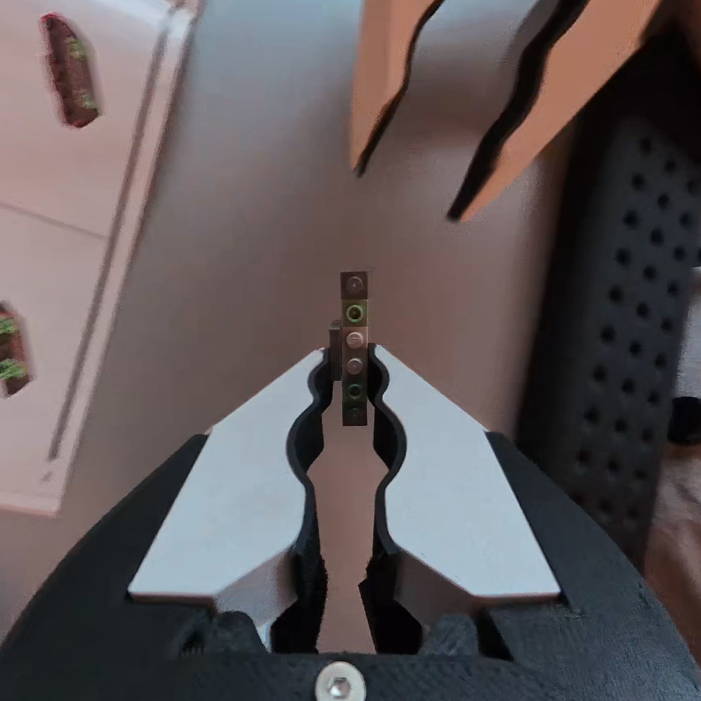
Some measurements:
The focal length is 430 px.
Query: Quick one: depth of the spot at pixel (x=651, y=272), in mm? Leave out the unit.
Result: 244
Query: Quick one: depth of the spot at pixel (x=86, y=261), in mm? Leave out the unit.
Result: 159
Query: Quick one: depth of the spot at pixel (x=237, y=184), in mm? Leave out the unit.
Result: 183
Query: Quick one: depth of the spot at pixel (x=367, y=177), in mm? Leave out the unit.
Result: 205
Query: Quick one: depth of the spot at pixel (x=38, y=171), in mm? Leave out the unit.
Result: 154
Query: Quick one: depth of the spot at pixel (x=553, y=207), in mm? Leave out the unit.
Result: 247
